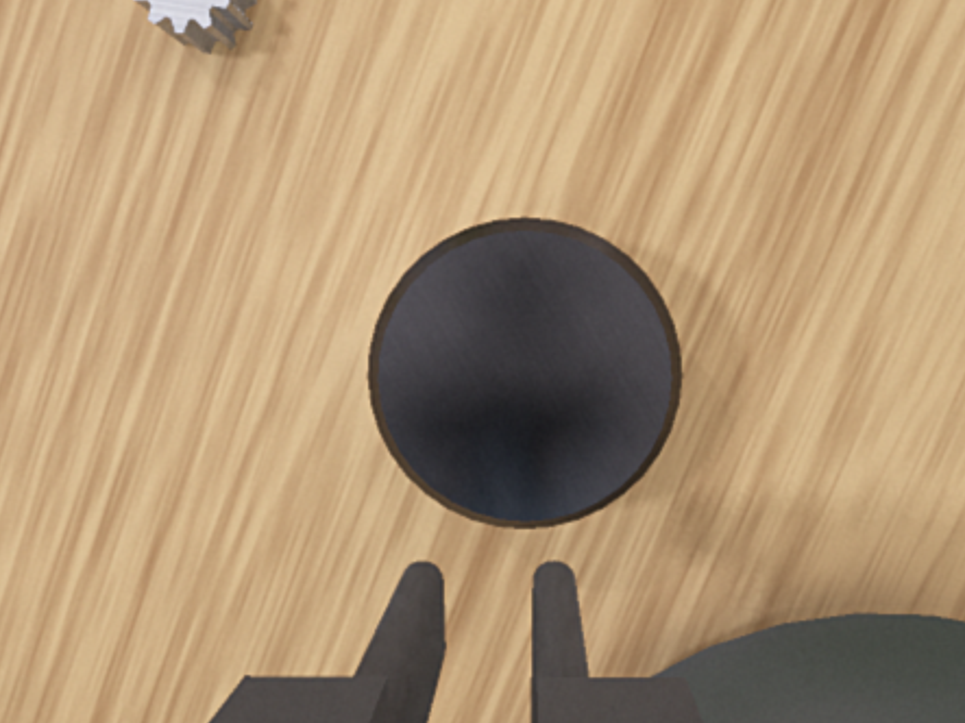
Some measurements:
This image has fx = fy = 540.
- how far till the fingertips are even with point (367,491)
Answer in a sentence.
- Moving straight along its axis, the tool tip reaches the level of point (367,491) after 0.073 metres.
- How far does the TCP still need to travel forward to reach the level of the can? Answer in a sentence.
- The forward offset of the can from the gripper's fingertips along the tool axis is 0.039 metres.
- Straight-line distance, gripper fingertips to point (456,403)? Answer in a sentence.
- From the end effector fingertips to point (456,403) it is 0.053 metres.
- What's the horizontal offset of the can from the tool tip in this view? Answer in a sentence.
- The side-to-side move that centers the gripper on the can is 0.006 metres right.
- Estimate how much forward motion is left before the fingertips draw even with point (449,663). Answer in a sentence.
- The approach depth from the fingertips to point (449,663) is about 0.074 metres.
